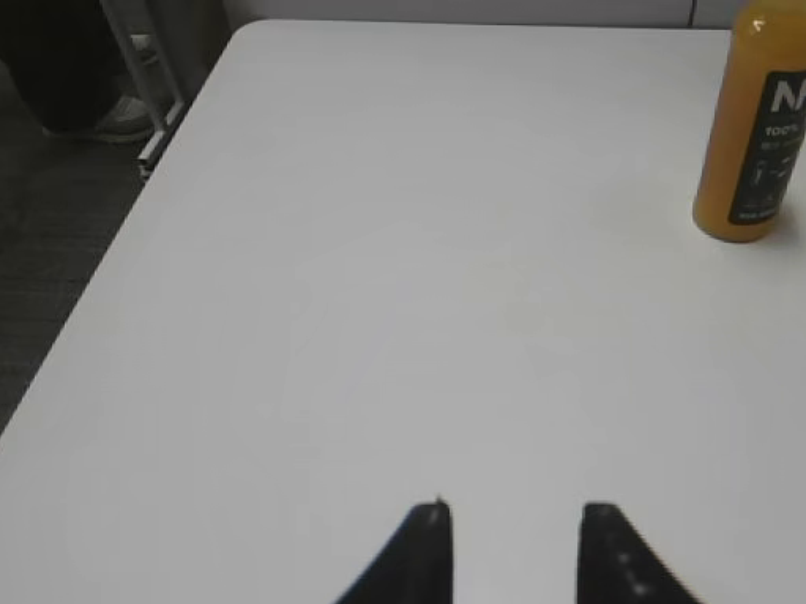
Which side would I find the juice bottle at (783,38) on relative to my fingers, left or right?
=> Right.
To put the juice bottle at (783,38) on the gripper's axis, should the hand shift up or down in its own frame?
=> Up.
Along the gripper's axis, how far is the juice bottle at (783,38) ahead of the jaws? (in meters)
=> Approx. 0.339 meters.
